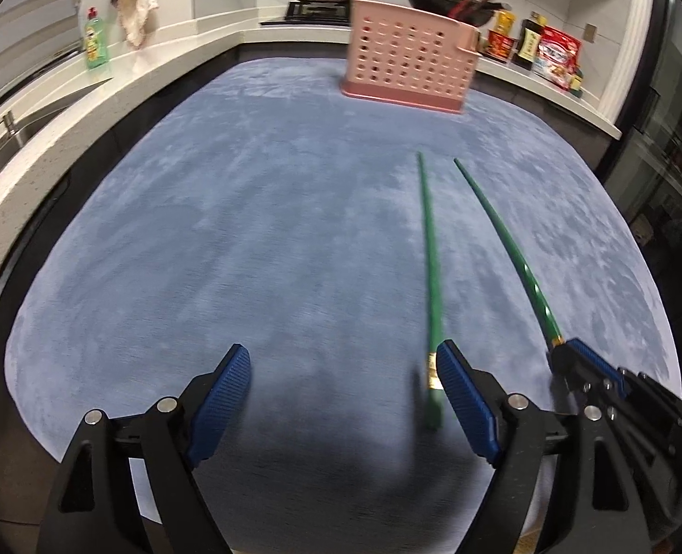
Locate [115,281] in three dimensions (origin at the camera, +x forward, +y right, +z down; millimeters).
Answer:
(147, -148, 5)

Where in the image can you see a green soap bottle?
(93,40)

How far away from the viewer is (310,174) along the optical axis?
0.22 m

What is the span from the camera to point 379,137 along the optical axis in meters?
0.27

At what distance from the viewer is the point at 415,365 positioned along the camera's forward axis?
14.1 centimetres

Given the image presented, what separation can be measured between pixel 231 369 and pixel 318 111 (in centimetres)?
29.8

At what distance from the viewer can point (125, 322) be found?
133 mm

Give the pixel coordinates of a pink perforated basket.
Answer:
[410, 70]

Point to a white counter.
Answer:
(35, 149)

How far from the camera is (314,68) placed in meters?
0.41

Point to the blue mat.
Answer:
[245, 243]

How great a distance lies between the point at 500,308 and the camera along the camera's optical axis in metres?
0.17

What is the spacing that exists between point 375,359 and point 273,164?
6.88 inches

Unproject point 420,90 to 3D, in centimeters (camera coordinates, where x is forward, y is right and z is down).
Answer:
(32.4, 10.9, -25.5)

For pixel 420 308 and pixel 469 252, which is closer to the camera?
pixel 420 308

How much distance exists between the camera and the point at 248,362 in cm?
12.6

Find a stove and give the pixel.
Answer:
(318,11)

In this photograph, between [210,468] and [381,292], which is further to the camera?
[381,292]

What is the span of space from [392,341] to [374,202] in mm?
108

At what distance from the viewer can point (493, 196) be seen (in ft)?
0.78

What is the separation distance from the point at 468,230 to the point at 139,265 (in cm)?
23.7
